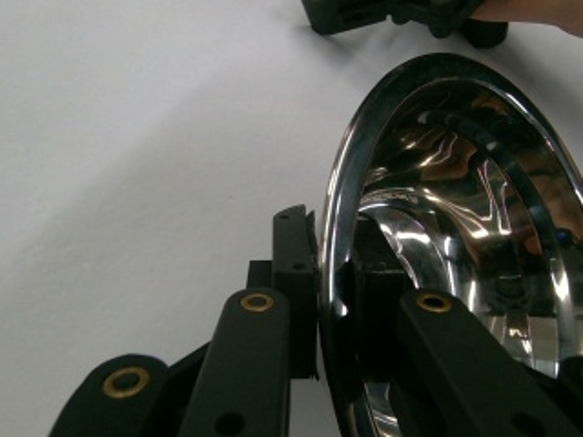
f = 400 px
> Looking at this photo, what's the depth of the bowl at pixel x=467, y=226?
[A] 9.1 centimeters
[B] 16.7 centimeters
[C] 5.0 centimeters
[D] 2.7 centimeters
B
> Looking at this photo, what's the depth of the spot at x=130, y=91?
[A] 28.2 centimeters
[B] 4.8 centimeters
[C] 8.6 centimeters
[D] 15.6 centimeters
D
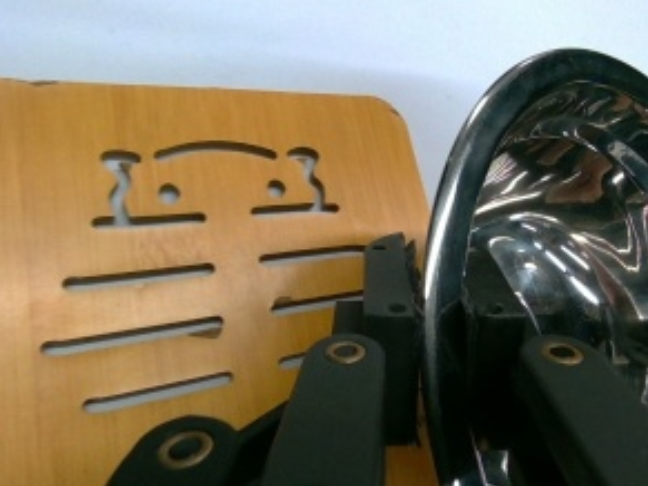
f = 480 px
> Looking at this photo, what's the depth of the polished bowl at pixel x=622, y=250?
[A] 15.7 centimeters
[B] 8.0 centimeters
[C] 4.1 centimeters
A
> Looking at this photo, what's the depth of the wooden board at pixel x=18, y=226?
[A] 34.0 centimeters
[B] 12.5 centimeters
[C] 20.6 centimeters
B
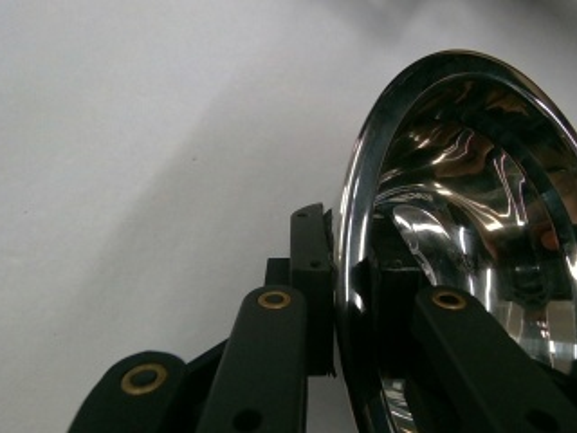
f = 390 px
> Looking at this photo, what's the depth of the bowl at pixel x=498, y=235?
[A] 30.4 centimeters
[B] 16.3 centimeters
[C] 56.7 centimeters
[D] 105.9 centimeters
B
> Looking at this photo, what's the depth of the spot at x=109, y=166?
[A] 22.2 centimeters
[B] 12.2 centimeters
B
